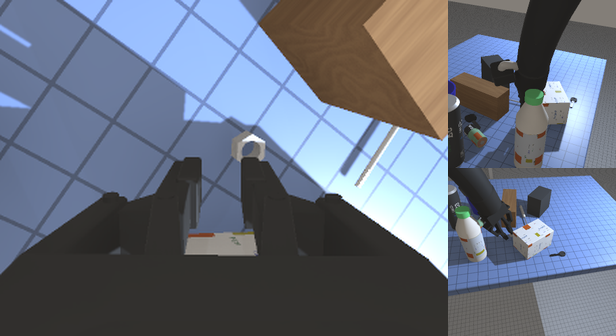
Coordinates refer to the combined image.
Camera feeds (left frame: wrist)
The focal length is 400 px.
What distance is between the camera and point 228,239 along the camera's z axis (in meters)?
0.182

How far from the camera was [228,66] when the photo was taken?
0.533 ft

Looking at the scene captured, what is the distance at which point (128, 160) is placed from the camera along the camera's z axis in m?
0.161

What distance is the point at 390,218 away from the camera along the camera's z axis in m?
0.224
